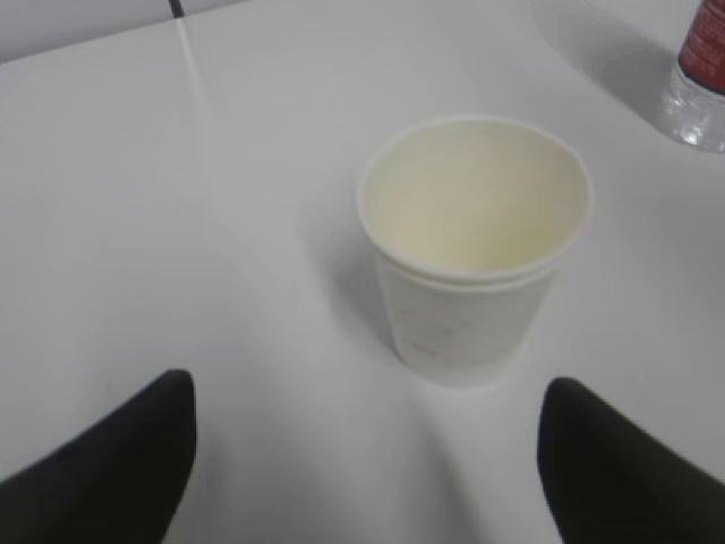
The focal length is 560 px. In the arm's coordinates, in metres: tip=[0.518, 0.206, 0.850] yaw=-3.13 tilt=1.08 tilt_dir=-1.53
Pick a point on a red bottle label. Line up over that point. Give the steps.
Red bottle label: at (704, 50)
Spot straight below the gripper: (381, 515)
Offset right in the picture ~ 0.160 m
Offset up in the picture ~ 0.198 m
Picture right, in the arm's axes = (cos(yaw), sin(yaw)) = (cos(-3.13), sin(-3.13)) = (-1.000, -0.012)
Picture up, in the arm's axes = (-sin(yaw), cos(yaw)) = (0.012, -1.000)
Move = offset right * picture right + offset up * picture up = 0.160 * (-1.000, -0.012) + 0.198 * (0.012, -1.000) = (-0.158, -0.200) m
Goal = tip + move = (0.518, 0.206) + (-0.158, -0.200) = (0.360, 0.006) m
Length of the move = sqrt((-0.158)**2 + (-0.200)**2) = 0.255 m
Lined up to begin with (within 0.02 m)? 0.255 >= 0.02, so no
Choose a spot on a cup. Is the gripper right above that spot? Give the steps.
Cup: at (474, 204)
Spot straight below the gripper: (381, 515)
Offset right in the picture ~ 0.038 m
Offset up in the picture ~ 0.101 m
Picture right, in the arm's axes = (cos(yaw), sin(yaw)) = (cos(-3.13), sin(-3.13)) = (-1.000, -0.012)
Picture up, in the arm's axes = (-sin(yaw), cos(yaw)) = (0.012, -1.000)
Move = offset right * picture right + offset up * picture up = 0.038 * (-1.000, -0.012) + 0.101 * (0.012, -1.000) = (-0.037, -0.101) m
Goal = tip + move = (0.518, 0.206) + (-0.037, -0.101) = (0.481, 0.105) m
Length of the move = sqrt((-0.037)**2 + (-0.101)**2) = 0.108 m
Lined up (within 0.02 m)? 0.108 >= 0.02, so no
